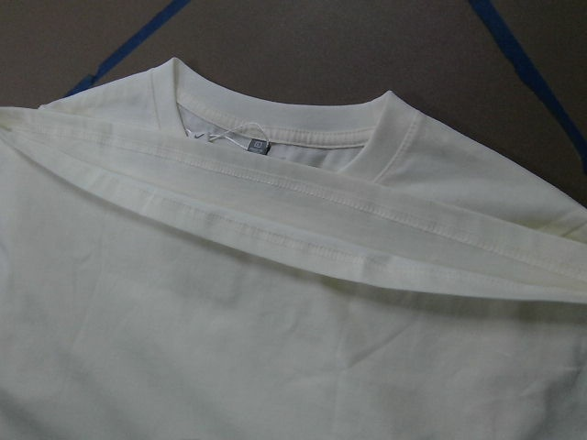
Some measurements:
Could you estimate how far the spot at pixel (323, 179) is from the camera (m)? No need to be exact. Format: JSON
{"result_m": 0.29}
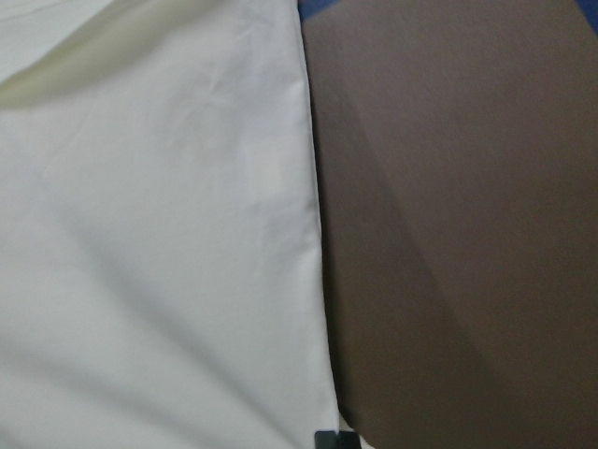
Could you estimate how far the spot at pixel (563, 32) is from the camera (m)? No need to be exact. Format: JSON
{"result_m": 0.19}
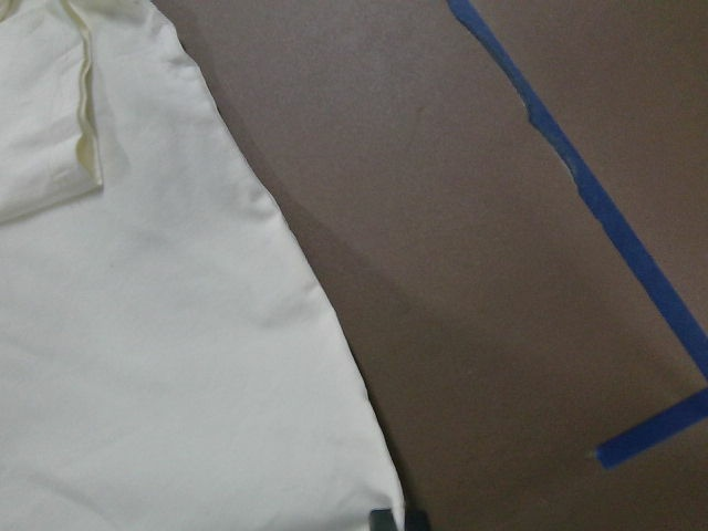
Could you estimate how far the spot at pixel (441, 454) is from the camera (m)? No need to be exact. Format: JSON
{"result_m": 0.22}
